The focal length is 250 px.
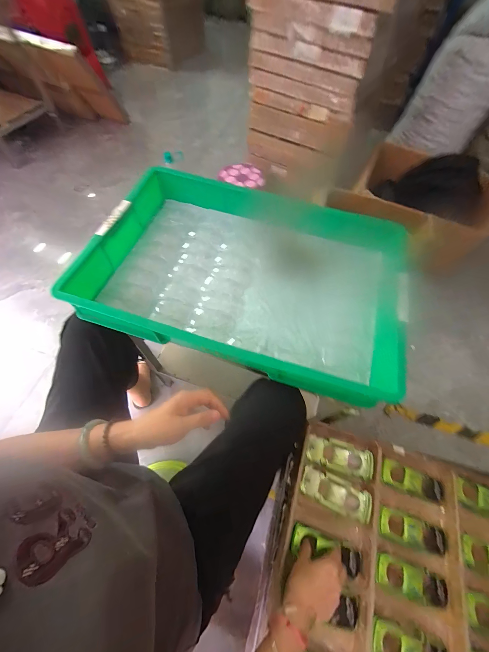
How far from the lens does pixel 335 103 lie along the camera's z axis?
964mm

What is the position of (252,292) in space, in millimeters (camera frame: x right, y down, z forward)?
(17, -67, 510)

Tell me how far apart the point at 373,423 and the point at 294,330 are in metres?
0.652

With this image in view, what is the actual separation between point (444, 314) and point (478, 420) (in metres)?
0.432

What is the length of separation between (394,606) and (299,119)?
4.800 feet

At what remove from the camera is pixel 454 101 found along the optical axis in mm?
1196

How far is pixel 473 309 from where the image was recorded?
1.134 meters

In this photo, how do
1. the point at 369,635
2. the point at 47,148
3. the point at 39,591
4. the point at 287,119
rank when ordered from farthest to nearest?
the point at 47,148, the point at 287,119, the point at 369,635, the point at 39,591

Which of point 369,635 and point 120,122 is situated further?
point 120,122

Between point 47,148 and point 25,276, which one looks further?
point 47,148

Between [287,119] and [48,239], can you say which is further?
[48,239]

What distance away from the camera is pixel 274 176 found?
4.245ft

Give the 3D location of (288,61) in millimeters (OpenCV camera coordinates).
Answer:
(160, -959, 924)

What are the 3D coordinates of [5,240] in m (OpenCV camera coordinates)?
(-1.160, -0.415, 1.236)

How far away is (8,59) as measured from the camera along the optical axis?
1.488 meters

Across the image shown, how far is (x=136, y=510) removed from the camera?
0.977 ft

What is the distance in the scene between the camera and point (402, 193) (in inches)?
44.22

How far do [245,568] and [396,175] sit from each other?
157.7cm

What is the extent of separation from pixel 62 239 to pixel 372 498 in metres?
1.607

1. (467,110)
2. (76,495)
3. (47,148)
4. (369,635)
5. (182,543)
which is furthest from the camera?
(47,148)

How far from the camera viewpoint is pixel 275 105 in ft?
3.443

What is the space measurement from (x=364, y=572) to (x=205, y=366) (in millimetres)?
591

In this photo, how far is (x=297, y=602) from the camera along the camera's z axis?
0.352 m
